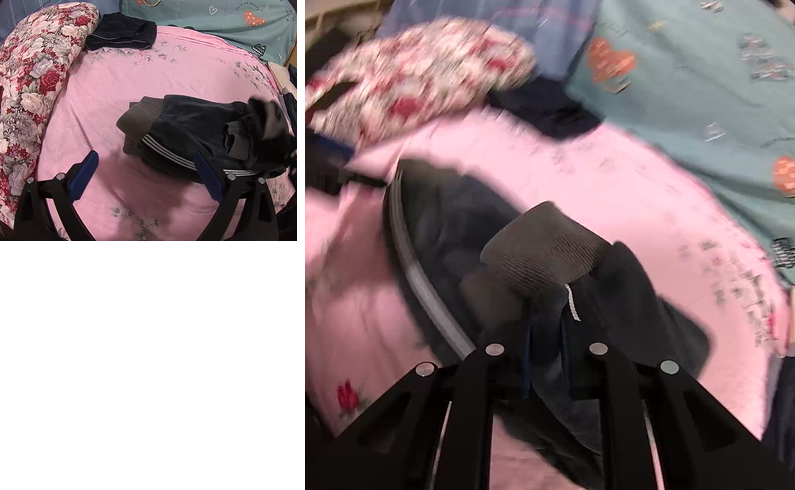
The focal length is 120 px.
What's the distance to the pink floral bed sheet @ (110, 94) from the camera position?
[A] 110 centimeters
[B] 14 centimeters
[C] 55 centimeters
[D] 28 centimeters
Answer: D
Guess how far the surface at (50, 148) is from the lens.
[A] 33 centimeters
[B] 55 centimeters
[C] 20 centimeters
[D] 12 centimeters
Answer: C
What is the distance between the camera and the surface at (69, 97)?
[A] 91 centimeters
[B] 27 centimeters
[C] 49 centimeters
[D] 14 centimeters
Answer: B
